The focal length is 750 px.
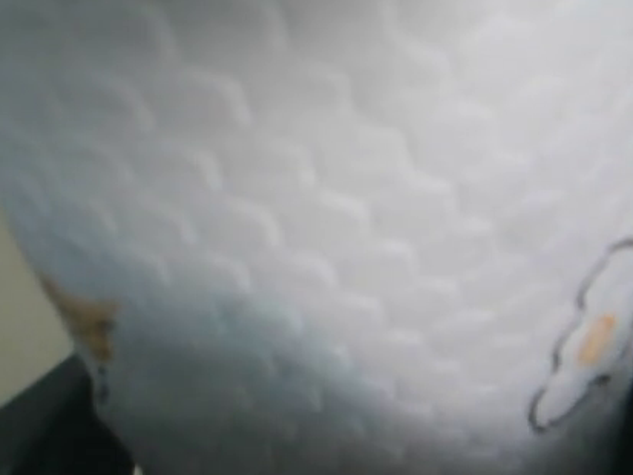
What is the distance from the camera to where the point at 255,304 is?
0.212ft

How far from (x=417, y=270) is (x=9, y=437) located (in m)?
0.050

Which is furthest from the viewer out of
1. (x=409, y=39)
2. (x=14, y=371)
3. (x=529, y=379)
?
(x=14, y=371)

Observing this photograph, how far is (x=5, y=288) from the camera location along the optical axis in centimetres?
52.3

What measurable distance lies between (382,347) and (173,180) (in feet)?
0.078

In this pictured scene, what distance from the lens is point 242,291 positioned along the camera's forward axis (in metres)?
0.064

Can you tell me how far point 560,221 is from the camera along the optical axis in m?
0.063

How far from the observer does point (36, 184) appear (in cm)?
6.3

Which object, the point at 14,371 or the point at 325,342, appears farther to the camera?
the point at 14,371

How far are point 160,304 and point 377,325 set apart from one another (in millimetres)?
19

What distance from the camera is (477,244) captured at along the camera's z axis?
6.2 centimetres

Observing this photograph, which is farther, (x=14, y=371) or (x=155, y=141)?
(x=14, y=371)

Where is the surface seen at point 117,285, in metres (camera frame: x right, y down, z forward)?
(-0.017, 0.004, 0.068)

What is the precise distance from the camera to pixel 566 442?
8.4 cm

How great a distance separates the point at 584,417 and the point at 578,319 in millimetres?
17

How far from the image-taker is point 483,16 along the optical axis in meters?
0.050

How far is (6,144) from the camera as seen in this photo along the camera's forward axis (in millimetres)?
61

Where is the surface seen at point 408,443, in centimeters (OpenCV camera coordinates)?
(0.9, 2.0, 7.5)

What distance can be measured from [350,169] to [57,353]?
0.454 metres

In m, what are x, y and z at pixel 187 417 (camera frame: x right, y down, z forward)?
(-0.012, 0.017, 0.077)

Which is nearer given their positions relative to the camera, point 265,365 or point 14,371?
point 265,365

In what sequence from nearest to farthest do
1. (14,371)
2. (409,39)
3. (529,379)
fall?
(409,39) < (529,379) < (14,371)

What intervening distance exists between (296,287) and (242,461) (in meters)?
0.024
